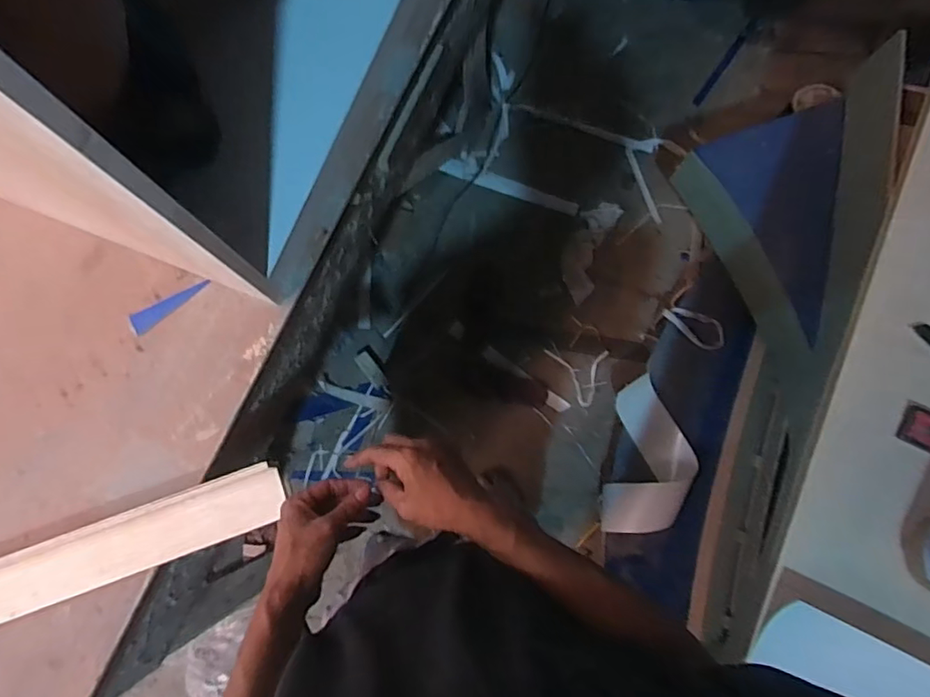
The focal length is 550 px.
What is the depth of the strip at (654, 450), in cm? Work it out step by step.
Endpoints: (648, 373), (623, 534)
Actual size: about 39.6 cm
Size in pixels = sqrt((648 - 623)^2 + (534 - 373)^2) = 163 px
Distance from the camera = focal length * actual size / size in pixels = 550 * 39.6 / 163 = 133.6 cm
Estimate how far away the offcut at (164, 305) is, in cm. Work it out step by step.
Endpoints: (129, 322), (209, 282)
Actual size: about 12.2 cm
Size in pixels = sqrt((209 - 129)^2 + (322 - 282)^2) = 89 px
Distance from the camera = focal length * actual size / size in pixels = 550 * 12.2 / 89 = 75.4 cm
